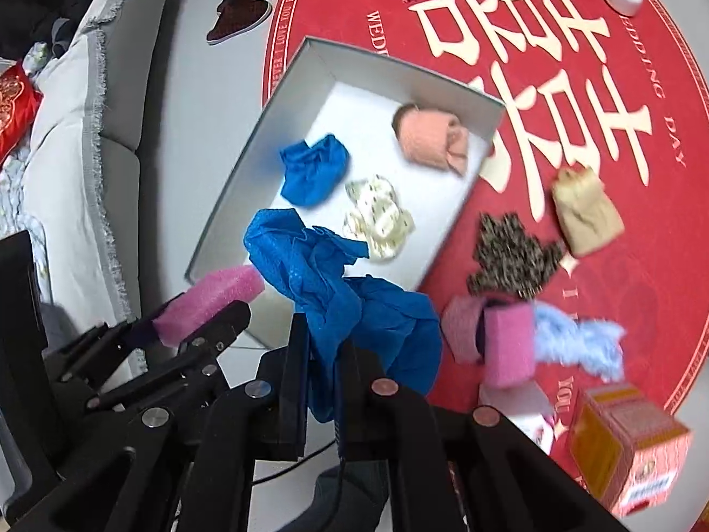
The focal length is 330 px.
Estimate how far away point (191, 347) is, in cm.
14.8
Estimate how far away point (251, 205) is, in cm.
37.0
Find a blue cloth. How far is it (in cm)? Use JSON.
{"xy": [315, 169], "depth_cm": 34.0}
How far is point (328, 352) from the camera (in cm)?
10.3
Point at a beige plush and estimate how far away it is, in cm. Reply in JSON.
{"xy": [591, 221], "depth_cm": 23.4}
